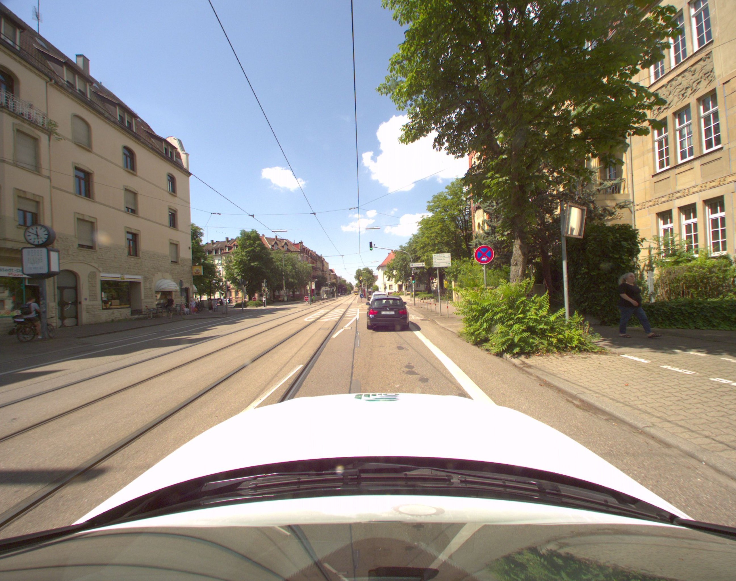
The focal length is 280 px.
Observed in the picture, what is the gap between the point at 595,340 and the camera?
6038 mm

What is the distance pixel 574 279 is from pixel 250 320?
60.3 ft

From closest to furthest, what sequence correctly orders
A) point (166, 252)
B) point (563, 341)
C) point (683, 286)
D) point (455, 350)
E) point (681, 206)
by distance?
1. point (563, 341)
2. point (455, 350)
3. point (683, 286)
4. point (681, 206)
5. point (166, 252)

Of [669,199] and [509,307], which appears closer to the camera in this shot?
[509,307]

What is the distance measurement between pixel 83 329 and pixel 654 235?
29.5m

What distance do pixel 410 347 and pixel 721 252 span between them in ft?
42.5

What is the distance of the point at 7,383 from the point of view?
5.88 m

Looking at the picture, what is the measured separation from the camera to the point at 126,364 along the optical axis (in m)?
7.00

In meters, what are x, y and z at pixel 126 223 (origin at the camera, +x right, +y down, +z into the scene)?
(-19.75, -5.20, 22.04)

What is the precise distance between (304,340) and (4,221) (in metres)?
17.2

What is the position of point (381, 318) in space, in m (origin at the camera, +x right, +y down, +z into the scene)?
(0.31, 1.11, 10.58)

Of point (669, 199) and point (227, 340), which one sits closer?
point (227, 340)

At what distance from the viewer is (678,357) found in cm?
506

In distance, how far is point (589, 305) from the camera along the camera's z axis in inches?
351

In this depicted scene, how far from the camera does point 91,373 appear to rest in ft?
20.6

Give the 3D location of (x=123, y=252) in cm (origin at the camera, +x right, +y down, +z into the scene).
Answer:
(-1952, -279, 2150)

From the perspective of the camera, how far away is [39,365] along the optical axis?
776cm

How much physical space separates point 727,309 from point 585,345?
17.9 feet

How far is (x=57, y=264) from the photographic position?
12.5 metres

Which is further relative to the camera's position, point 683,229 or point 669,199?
point 683,229

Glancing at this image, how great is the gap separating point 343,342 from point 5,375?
8.29 metres

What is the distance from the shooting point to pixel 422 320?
49.0 feet

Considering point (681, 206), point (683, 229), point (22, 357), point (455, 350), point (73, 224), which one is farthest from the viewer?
point (73, 224)
